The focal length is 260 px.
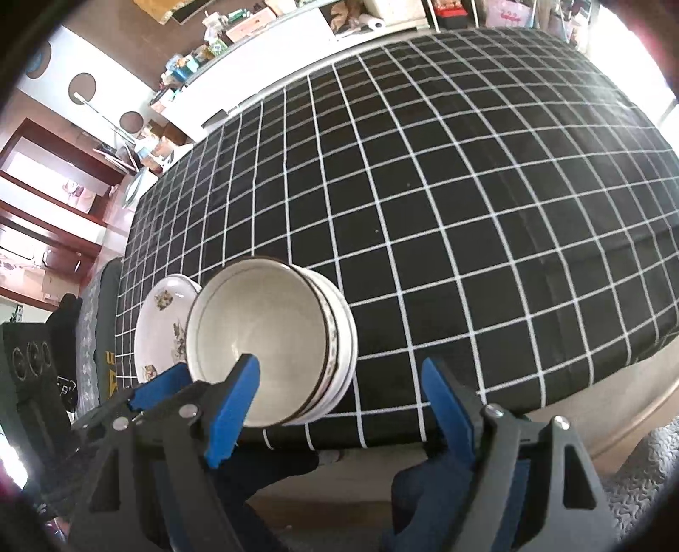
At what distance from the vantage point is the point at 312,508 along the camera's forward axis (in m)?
0.543

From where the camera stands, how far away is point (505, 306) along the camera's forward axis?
0.573ft

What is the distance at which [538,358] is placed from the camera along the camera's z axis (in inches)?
5.96

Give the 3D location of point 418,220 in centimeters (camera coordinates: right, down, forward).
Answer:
(7.2, -5.1, 22.5)

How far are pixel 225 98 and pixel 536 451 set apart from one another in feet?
6.178

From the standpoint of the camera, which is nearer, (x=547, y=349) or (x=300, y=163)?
(x=547, y=349)

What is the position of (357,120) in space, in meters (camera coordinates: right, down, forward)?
(0.023, -0.205, 0.296)

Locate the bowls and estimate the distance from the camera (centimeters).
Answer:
(262, 323), 17.8 centimeters

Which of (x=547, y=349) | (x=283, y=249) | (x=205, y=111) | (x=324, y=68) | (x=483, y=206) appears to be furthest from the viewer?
(x=205, y=111)

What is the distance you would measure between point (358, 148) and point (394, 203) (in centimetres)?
9.5

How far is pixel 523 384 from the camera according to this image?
0.150 meters

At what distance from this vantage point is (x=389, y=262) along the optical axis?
225mm

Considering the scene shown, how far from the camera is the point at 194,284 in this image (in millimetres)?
259

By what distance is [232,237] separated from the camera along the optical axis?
12.50 inches

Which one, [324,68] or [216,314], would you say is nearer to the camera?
[216,314]

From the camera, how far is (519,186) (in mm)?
194

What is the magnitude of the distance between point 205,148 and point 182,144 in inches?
64.23

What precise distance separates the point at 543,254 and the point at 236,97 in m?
1.792
